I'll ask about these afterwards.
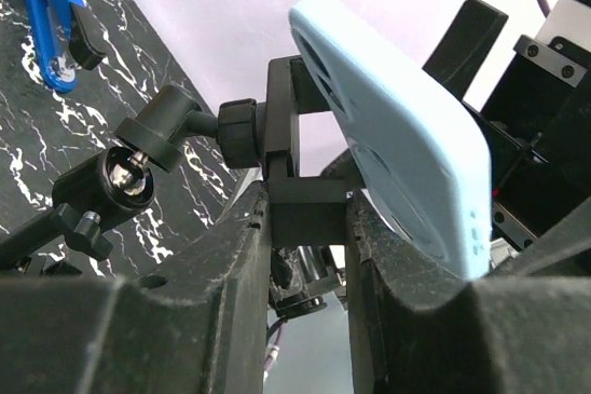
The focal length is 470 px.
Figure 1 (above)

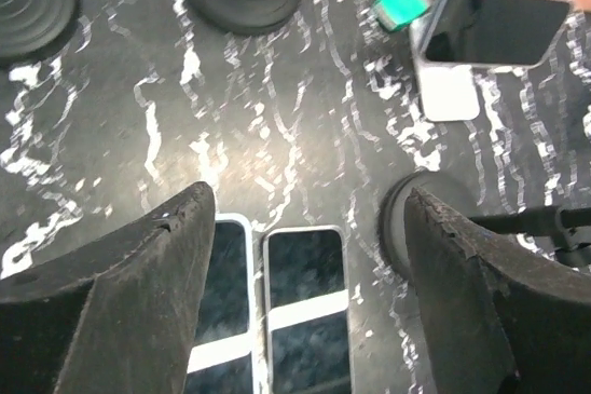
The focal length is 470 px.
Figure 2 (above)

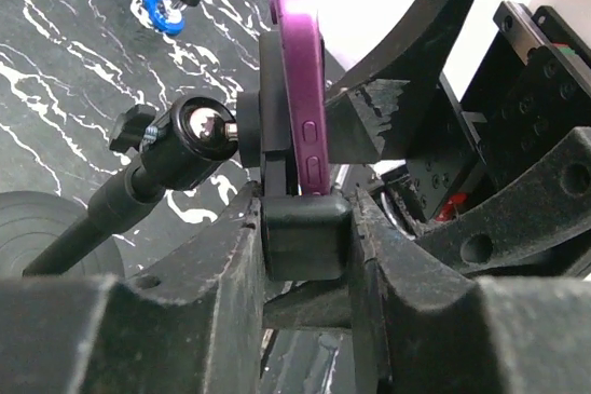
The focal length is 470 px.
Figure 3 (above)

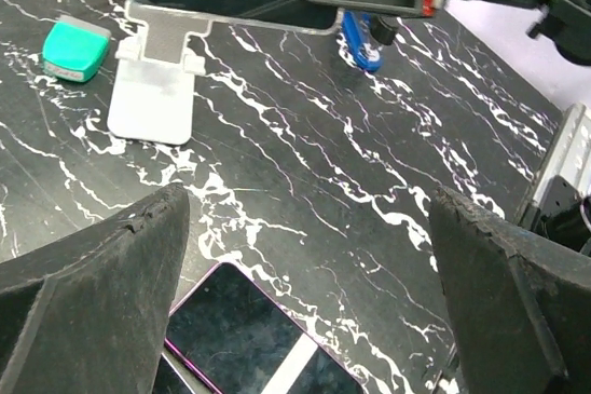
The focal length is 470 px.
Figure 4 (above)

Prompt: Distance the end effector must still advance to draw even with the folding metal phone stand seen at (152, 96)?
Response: Around 8.0 inches to go.

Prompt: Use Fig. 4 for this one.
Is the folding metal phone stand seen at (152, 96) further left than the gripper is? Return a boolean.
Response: true

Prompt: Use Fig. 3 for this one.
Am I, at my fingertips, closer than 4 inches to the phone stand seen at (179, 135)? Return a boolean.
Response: true

